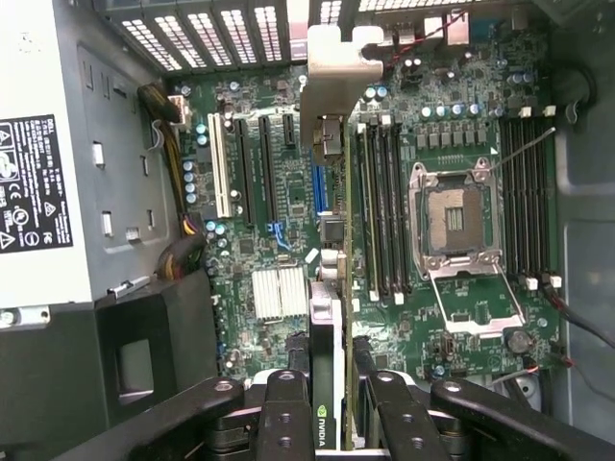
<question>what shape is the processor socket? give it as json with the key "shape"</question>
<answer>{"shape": "rectangular"}</answer>
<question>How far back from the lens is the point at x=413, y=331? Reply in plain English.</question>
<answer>The scene depth at the point at x=413, y=331 is 336 mm.</answer>
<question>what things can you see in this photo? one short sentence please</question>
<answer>there's an open computer case with a green motherboard, a processor socket, memory slots, cables, a graphics card and a black gripper.</answer>
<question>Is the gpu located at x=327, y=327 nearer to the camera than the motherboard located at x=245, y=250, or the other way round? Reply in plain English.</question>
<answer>Of the motherboard located at x=245, y=250 and the gpu located at x=327, y=327, the one in front from the camera's view is the gpu.</answer>
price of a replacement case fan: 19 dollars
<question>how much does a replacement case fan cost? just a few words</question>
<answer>19 dollars</answer>
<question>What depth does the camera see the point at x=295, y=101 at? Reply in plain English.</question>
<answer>The camera sees the point at x=295, y=101 at a depth of 322 mm.</answer>
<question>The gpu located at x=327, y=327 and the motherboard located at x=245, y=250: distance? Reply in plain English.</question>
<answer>Between the gpu located at x=327, y=327 and the motherboard located at x=245, y=250, the distance is 210 mm.</answer>
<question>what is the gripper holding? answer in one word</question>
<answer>gpu</answer>
